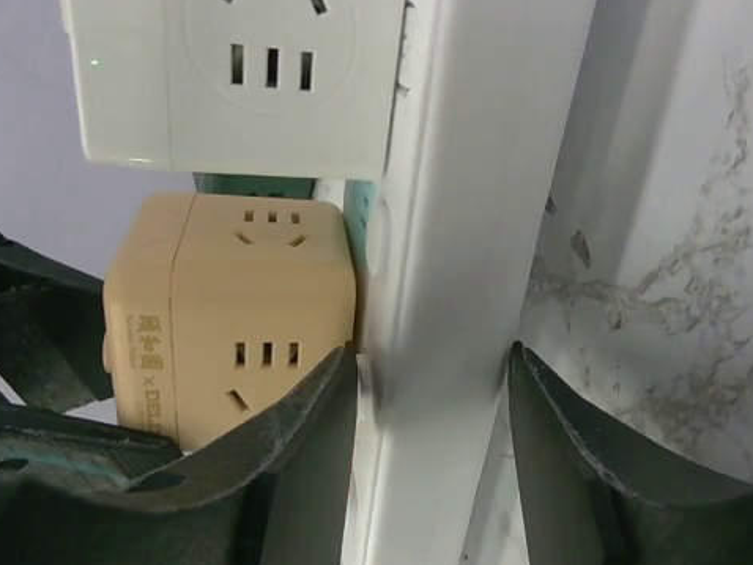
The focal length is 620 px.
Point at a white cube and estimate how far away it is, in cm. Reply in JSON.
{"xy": [240, 29], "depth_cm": 11.2}
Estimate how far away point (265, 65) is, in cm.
11.5
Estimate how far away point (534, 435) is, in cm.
9.9
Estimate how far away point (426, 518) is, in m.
0.159
